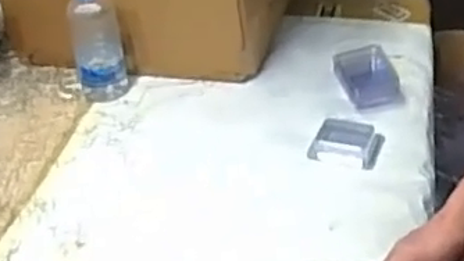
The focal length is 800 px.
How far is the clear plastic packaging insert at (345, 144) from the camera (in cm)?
107.5
